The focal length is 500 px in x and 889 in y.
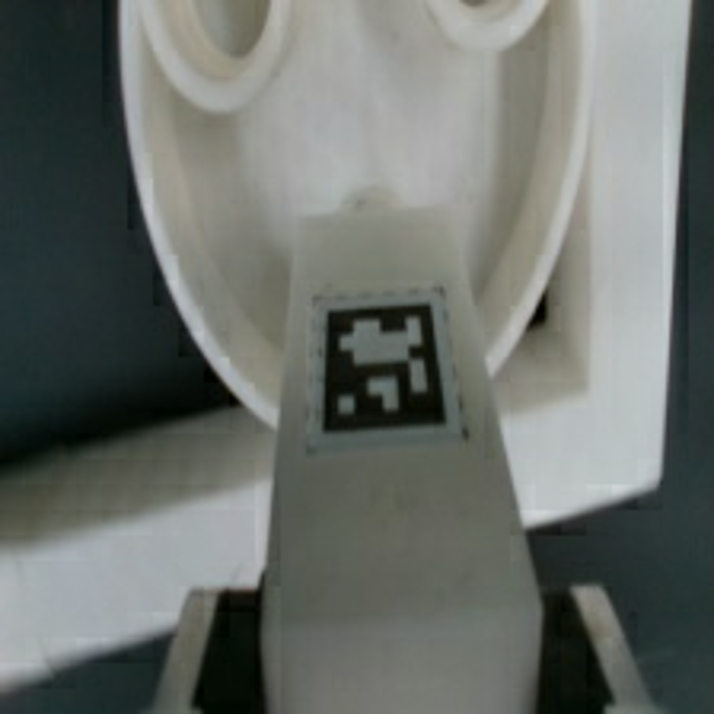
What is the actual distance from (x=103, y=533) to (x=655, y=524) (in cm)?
17.3

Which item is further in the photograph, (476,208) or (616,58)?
(476,208)

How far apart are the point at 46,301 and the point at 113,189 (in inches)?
1.17

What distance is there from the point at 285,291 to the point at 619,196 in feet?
0.283

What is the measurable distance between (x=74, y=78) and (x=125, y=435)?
0.199ft

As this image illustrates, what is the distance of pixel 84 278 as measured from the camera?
15.0 centimetres

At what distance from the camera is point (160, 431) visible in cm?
15.4

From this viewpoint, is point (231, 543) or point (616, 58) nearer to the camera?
point (616, 58)

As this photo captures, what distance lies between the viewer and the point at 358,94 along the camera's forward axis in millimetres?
133

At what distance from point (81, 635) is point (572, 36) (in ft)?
0.502

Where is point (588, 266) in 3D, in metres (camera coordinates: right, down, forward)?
(0.055, -0.012, 0.123)

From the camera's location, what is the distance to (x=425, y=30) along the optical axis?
13.0 centimetres

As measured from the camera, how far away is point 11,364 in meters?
0.155

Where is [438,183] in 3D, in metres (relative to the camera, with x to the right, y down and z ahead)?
(0.021, -0.026, 0.138)

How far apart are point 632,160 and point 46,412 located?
170 mm

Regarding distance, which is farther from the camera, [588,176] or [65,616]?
[65,616]

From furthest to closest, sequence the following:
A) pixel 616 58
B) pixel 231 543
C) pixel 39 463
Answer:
pixel 39 463
pixel 231 543
pixel 616 58

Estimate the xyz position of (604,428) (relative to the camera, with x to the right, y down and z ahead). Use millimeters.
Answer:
(63, 11, 131)

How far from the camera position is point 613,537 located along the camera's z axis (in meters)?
0.173

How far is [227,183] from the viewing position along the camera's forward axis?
135 mm

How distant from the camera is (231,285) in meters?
0.138

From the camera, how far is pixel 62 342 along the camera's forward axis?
6.06 inches

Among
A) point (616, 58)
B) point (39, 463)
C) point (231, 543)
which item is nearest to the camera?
point (616, 58)
